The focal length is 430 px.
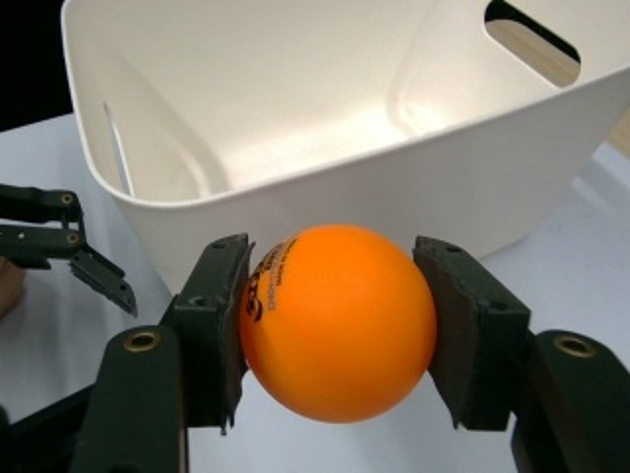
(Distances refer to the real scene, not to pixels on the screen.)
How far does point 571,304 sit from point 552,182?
92 mm

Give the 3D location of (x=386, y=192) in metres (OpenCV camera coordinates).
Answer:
(0.028, -0.017, 0.170)

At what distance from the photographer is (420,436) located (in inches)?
9.14

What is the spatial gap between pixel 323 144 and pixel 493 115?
0.21m

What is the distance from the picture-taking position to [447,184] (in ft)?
0.61

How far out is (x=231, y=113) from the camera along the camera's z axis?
1.052 feet

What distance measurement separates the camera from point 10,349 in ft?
0.84

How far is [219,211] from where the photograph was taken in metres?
0.14

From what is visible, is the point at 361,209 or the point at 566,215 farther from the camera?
the point at 566,215

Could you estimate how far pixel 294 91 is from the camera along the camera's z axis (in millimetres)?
330

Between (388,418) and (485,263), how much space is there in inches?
4.93

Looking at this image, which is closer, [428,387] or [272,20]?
[428,387]

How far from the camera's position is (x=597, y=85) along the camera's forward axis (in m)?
0.17

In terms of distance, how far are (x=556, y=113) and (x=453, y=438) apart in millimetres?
168

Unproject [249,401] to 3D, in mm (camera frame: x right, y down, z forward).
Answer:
(-38, 94, 242)

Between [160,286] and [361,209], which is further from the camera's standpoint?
[160,286]

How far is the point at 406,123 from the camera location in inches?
14.53

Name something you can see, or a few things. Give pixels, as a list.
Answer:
- ball (337,322)
